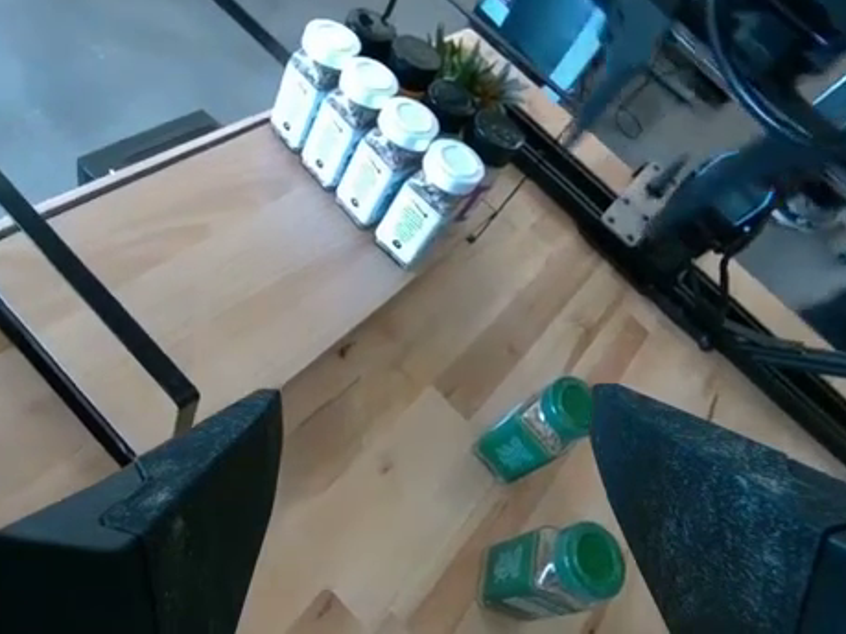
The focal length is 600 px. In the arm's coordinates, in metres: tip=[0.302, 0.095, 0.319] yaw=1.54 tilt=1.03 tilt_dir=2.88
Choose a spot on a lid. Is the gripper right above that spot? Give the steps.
Lid: at (454, 170)
Spot straight below the gripper: below the image
Offset right in the image ≈ 0.110 m
Offset up in the image ≈ 0.286 m
Image right, in the arm's axes = (cos(yaw), sin(yaw)) = (cos(1.54), sin(1.54)) = (0.031, 1.000)
Image up, in the arm's axes = (-sin(yaw), cos(yaw)) = (-1.000, 0.031)
Move = offset right × image right + offset up × image up = 0.110 × (0.031, 1.000) + 0.286 × (-1.000, 0.031) = (-0.283, 0.119) m
Target = tip + move = (0.302, 0.095) + (-0.283, 0.119) = (0.019, 0.214) m
Distance to move = √((-0.283)² + 0.119²) = 0.307 m
Lined up (within 0.02 m)? 0.307 ≥ 0.02, so no
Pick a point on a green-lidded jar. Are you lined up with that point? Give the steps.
Green-lidded jar: at (552, 572)
Spot straight below the gripper: below the image
Offset right in the image ≈ 0.196 m
Offset up in the image ≈ 0.036 m
Image right, in the arm's axes = (cos(yaw), sin(yaw)) = (cos(1.54), sin(1.54)) = (0.031, 1.000)
Image up, in the arm's axes = (-sin(yaw), cos(yaw)) = (-1.000, 0.031)
Move = offset right × image right + offset up × image up = 0.196 × (0.031, 1.000) + 0.036 × (-1.000, 0.031) = (-0.030, 0.197) m
Target = tip + move = (0.302, 0.095) + (-0.030, 0.197) = (0.272, 0.292) m
Distance to move = √((-0.030)² + 0.197²) = 0.199 m
Lined up (within 0.02 m)? 0.199 ≥ 0.02, so no
